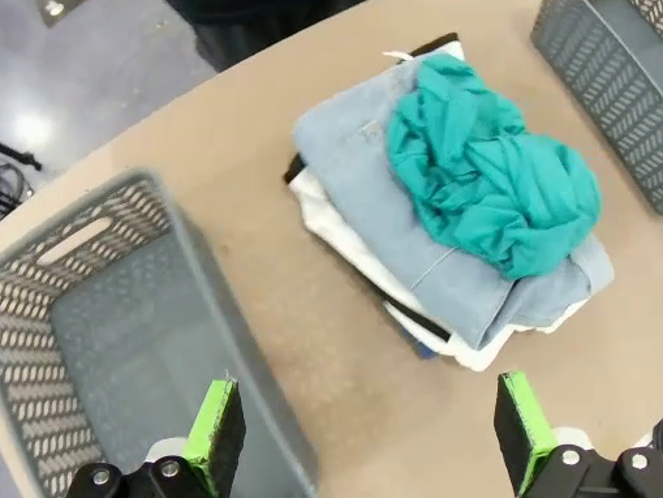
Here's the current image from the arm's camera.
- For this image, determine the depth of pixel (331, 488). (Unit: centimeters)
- The camera sees pixel (331, 488) at a depth of 41.0 cm.
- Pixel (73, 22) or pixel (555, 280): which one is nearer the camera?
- Between pixel (73, 22) and pixel (555, 280), the one closer to the camera is pixel (555, 280).
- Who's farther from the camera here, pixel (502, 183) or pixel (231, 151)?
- Ranking pixel (502, 183) and pixel (231, 151) by depth, the farther comes out as pixel (231, 151).
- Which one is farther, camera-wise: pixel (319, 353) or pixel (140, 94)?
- As for pixel (319, 353) and pixel (140, 94), the farther away is pixel (140, 94).
